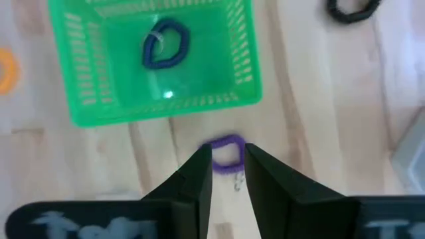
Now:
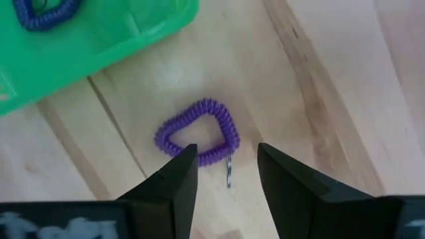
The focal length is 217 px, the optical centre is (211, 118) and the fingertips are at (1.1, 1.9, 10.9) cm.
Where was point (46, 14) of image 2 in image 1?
[160, 62]
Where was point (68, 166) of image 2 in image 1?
[129, 157]
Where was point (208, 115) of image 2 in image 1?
[234, 145]
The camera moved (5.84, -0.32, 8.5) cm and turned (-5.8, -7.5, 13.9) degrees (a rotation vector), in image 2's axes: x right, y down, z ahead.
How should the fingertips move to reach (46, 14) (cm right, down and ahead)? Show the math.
In image 1: (160, 62)
Lens distortion: small
Corrected for the turn = (160, 62) rotated by (5.8, 7.5, -13.9) degrees = (173, 51)
Shift in x = 173 - 46 = 127 px
Pixels from centre = 173 - 211 = -38 px
Depth = (focal length * move right - pixels from centre * move ahead) / shift = (217 * 5.84 - (-38) * 8.5) / 127 = (1267.28 - (-323)) / 127 = 1590.28 / 127 = 12.5 cm
Right of the camera ~ -9.7 cm
Down from the camera ~ -6.1 cm
From the fingertips = (right, down, depth) - fingertips = (-9.7, -6.1, 12.5) - (1.1, 1.9, 10.9) = (-10.8, -8.0, 1.6) cm
Between the fingers? no
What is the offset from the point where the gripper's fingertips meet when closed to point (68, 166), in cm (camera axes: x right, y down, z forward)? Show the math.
In image 1: (129, 157)
Lens distortion: small
Corrected for the turn = (129, 157) rotated by (5.8, 7.5, -13.9) degrees = (169, 148)
Shift in x = 169 - 68 = 101 px
Pixels from centre = 169 - 211 = -42 px
Depth = (focal length * move right - pixels from centre * move ahead) / shift = (217 * 5.84 - (-42) * 8.5) / 101 = (1267.28 - (-357)) / 101 = 1624.28 / 101 = 16.1 cm
Right of the camera ~ -10.7 cm
Down from the camera ~ 3.7 cm
From the fingertips = (right, down, depth) - fingertips = (-10.7, 3.7, 16.1) - (1.1, 1.9, 10.9) = (-11.8, 1.8, 5.2) cm
Between the fingers? no
